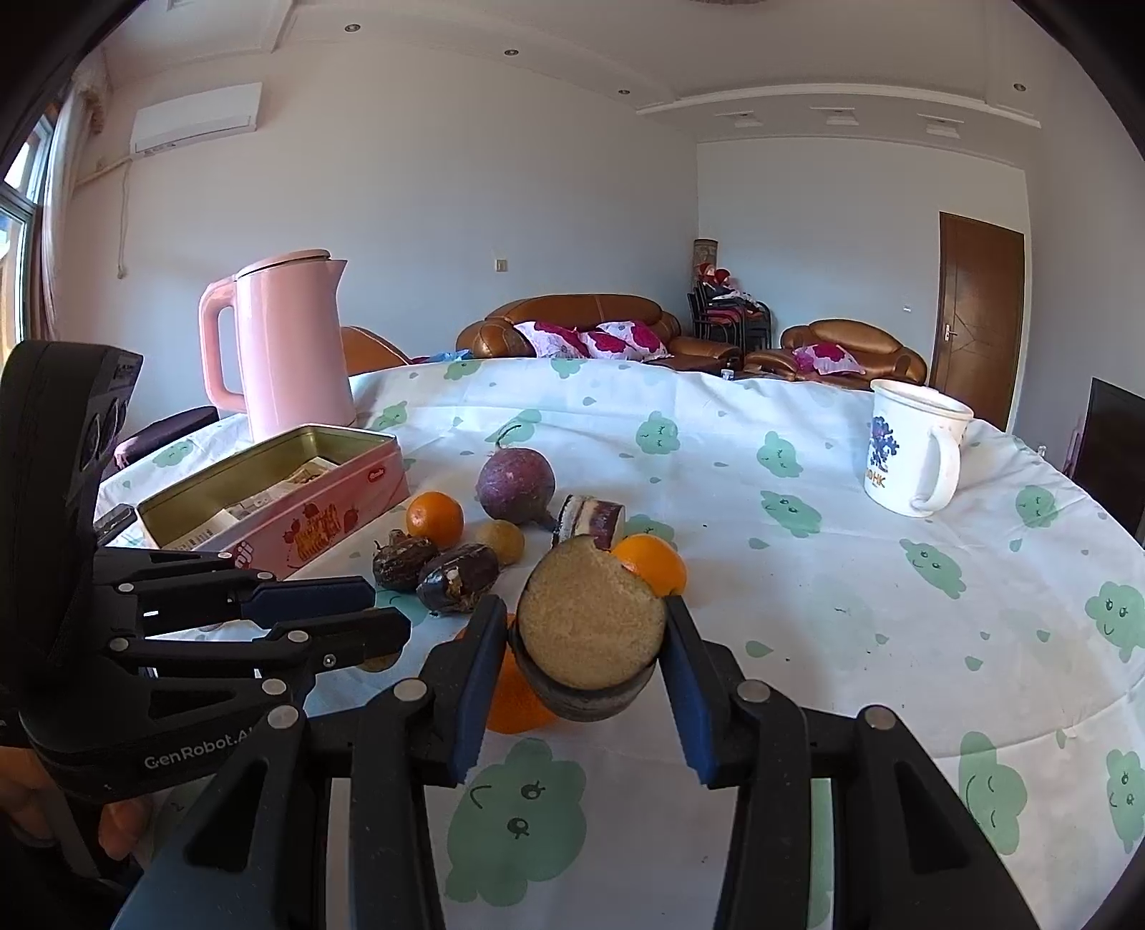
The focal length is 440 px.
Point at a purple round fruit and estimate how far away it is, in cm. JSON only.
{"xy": [514, 482], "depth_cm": 26.5}
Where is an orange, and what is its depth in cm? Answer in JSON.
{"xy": [642, 554], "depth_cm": 20.6}
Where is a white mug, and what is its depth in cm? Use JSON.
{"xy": [916, 424], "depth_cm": 25.8}
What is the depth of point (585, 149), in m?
2.84
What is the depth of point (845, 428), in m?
0.38
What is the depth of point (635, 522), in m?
0.29
